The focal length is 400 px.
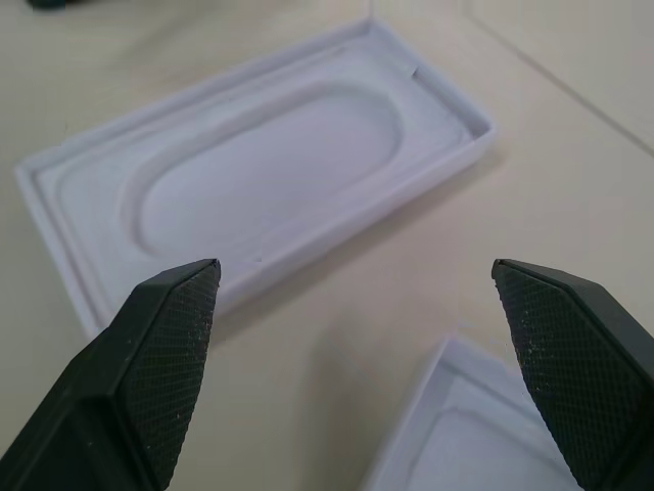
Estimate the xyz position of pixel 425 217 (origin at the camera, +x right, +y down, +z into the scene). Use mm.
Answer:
(44, -12, 172)

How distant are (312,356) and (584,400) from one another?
0.298 ft

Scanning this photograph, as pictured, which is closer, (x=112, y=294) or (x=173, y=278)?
(x=173, y=278)

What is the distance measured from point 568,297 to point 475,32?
0.21 m

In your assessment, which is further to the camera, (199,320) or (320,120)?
(320,120)

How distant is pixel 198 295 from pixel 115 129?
5.23 inches

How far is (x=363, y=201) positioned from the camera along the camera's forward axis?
167 mm

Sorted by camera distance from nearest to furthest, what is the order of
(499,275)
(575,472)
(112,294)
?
1. (575,472)
2. (499,275)
3. (112,294)

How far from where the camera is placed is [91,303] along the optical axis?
14.5 cm

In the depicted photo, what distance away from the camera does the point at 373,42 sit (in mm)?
220

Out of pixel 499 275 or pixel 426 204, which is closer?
pixel 499 275

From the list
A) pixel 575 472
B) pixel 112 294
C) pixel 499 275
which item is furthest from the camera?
pixel 112 294

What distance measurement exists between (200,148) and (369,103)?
86mm

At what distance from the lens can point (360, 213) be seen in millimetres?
161

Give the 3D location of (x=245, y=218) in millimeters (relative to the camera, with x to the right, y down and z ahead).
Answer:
(-31, -11, 167)

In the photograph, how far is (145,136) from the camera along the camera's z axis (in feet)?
0.61

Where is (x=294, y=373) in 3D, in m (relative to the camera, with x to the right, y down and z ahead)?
(-0.009, 0.045, 0.140)

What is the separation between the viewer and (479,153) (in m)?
0.19

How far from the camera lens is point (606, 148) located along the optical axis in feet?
0.66

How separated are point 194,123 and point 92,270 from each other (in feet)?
0.27

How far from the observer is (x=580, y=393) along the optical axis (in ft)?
0.22

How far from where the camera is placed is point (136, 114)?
184 millimetres

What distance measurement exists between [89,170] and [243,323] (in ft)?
0.33
